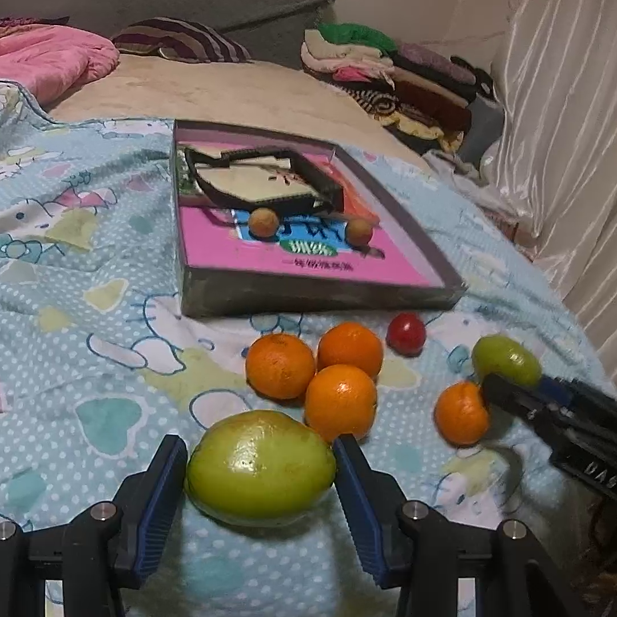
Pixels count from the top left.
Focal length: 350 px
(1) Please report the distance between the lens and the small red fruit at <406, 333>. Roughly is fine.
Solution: Approx. 22 cm.
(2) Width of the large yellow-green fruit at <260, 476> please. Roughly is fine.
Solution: Approx. 5 cm.
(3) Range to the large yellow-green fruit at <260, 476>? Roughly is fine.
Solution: Approx. 10 cm.
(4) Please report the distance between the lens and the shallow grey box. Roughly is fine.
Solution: Approx. 22 cm.
